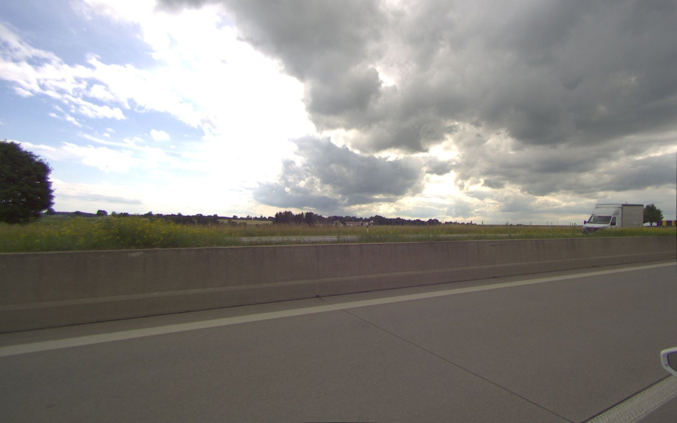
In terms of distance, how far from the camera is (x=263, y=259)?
5906mm

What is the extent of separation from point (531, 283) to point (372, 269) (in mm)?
3711

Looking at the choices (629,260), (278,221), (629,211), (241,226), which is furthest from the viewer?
(629,211)

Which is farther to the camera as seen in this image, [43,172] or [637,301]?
[43,172]

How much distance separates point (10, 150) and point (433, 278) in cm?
3495

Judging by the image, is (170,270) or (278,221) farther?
(278,221)

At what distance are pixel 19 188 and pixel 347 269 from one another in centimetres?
3252

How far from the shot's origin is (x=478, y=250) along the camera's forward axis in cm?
874

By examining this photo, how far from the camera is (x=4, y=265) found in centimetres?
427

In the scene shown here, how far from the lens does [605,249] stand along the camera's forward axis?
478 inches

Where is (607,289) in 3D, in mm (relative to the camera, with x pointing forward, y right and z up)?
(7235, 5541, -1510)

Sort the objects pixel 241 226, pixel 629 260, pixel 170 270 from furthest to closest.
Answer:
pixel 241 226, pixel 629 260, pixel 170 270

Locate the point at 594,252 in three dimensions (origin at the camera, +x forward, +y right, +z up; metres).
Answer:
(11.76, 8.59, -1.25)

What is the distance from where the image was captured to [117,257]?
4.84 metres

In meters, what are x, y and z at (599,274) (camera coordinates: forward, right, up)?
(9.17, 6.84, -1.54)

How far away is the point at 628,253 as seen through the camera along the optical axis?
12885 mm

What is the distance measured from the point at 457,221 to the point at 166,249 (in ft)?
132

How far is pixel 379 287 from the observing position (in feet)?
22.7

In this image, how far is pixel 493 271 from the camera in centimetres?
889

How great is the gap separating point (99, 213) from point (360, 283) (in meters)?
4.72

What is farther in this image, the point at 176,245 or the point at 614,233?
the point at 614,233

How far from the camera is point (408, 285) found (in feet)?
23.3

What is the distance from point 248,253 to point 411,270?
140 inches
